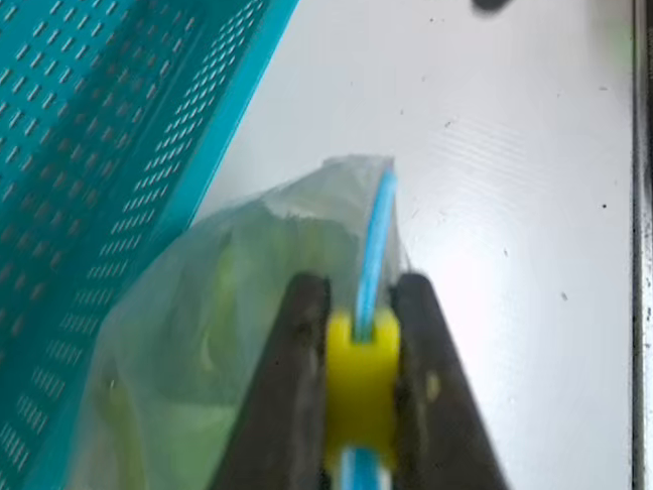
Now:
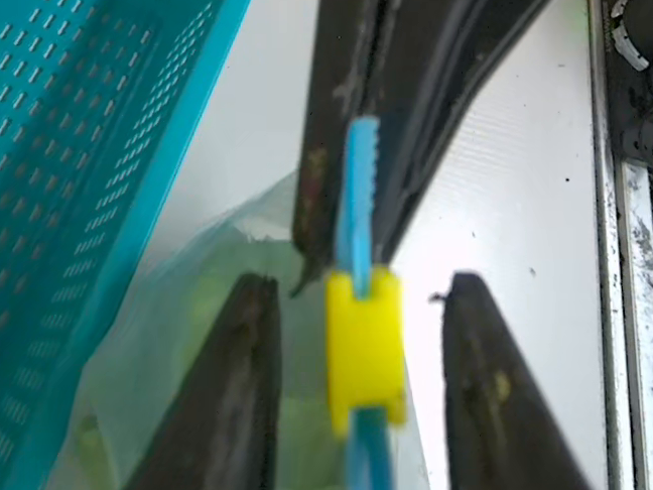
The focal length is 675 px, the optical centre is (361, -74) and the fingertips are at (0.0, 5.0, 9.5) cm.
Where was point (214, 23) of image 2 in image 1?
[264, 12]
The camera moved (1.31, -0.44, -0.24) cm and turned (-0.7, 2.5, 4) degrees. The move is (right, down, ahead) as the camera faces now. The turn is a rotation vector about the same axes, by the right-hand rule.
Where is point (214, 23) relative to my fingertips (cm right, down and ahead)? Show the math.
In image 1: (264, 12)
Lens distortion: small
With the camera's turn undone = (264, 12) rotated by (0.7, -2.5, -4) degrees = (240, 12)
Shift in x = 240 − 214 = 26 px
Pixels from centre = 240 − 361 = -121 px
Depth = (focal length × move right − pixels from centre × move ahead) / shift = (675 × 1.31 − (-121) × (-0.24)) / 26 = (884.25 − 29.04) / 26 = 855.21 / 26 = 32.9 cm
Right of the camera ≈ -7.2 cm
Down from the camera ≈ 4.4 cm
Offset = (right, down, depth) − fingertips = (-7.2, 4.4, 32.9) − (0.0, 5.0, 9.5) = (-7.2, -0.6, 23.4) cm
Would the fingertips close on that exact spot? no
